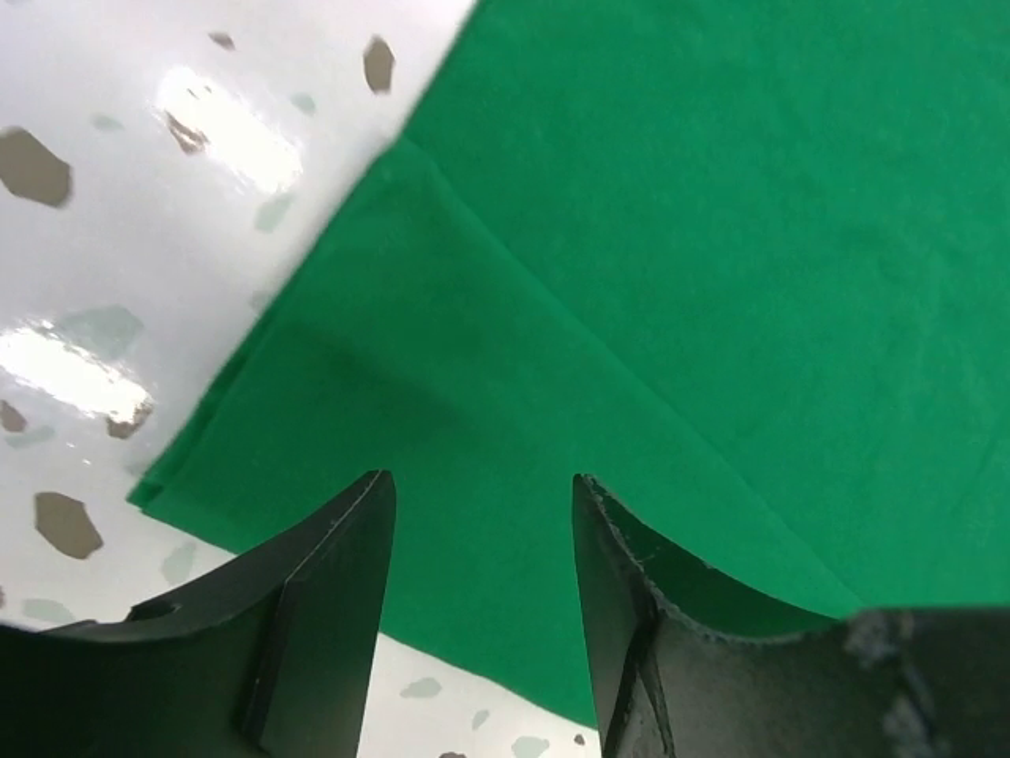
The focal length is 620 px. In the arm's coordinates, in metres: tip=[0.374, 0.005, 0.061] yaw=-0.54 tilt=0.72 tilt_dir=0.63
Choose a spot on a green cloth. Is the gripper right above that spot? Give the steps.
Green cloth: pixel (679, 251)
Where the gripper would land: (437, 435)
Gap right in the image ≈ 0.085 m
Gap up in the image ≈ 0.057 m
Image right, in the arm's axes = (cos(yaw), sin(yaw)) = (cos(-0.54), sin(-0.54)) = (0.858, -0.514)
Image up, in the arm's axes = (-sin(yaw), cos(yaw)) = (0.514, 0.858)
Move = gap right · image right + gap up · image up = 0.085 · (0.858, -0.514) + 0.057 · (0.514, 0.858) = (0.102, 0.005) m
Target = tip + move = (0.374, 0.005) + (0.102, 0.005) = (0.476, 0.010) m
Length of the move = √(0.102² + 0.005²) = 0.102 m
Lined up (within 0.02 m)? 0.102 ≥ 0.02, so no
